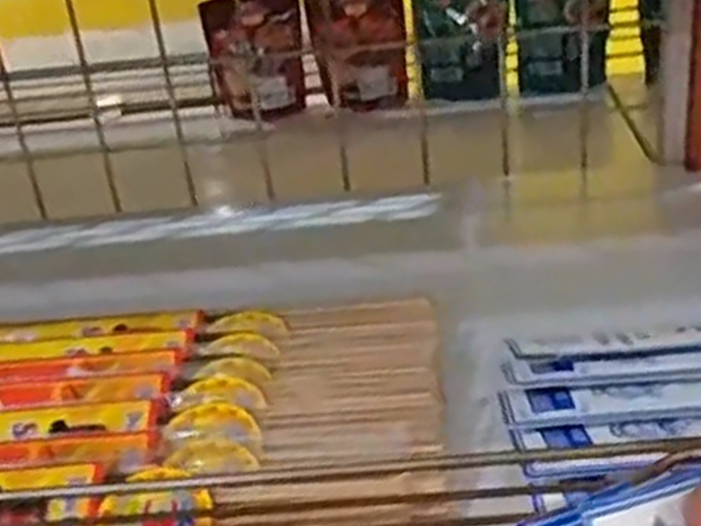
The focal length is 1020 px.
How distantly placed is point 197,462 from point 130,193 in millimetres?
347

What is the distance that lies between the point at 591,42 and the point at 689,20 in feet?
1.199

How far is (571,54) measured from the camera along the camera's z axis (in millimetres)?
961

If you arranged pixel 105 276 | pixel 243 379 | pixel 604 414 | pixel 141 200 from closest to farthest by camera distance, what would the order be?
1. pixel 604 414
2. pixel 243 379
3. pixel 105 276
4. pixel 141 200

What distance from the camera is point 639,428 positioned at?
1.185 ft

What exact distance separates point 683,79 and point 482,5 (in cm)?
37.1

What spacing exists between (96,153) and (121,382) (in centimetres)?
29.0

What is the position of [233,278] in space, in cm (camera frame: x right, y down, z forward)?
(-6.2, 0.8, 55.0)

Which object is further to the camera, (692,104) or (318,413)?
(692,104)

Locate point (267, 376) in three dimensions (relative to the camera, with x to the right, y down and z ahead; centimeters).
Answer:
(-3.3, 4.6, 41.2)

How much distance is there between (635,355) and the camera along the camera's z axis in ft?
1.289

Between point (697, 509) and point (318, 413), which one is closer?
point (697, 509)

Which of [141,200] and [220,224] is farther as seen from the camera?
[141,200]

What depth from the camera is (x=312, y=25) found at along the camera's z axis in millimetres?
970

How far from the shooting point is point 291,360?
1.380ft

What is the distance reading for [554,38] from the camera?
95.9 cm

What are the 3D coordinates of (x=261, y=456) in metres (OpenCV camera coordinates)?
(-0.032, 0.069, 0.363)

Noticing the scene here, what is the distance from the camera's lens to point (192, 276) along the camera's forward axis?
561 millimetres

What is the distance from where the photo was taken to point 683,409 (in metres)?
0.363

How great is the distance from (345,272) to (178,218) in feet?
0.474

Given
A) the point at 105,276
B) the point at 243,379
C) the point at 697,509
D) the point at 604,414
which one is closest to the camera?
the point at 697,509

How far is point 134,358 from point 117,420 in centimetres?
4.7

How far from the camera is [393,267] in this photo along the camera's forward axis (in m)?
0.534
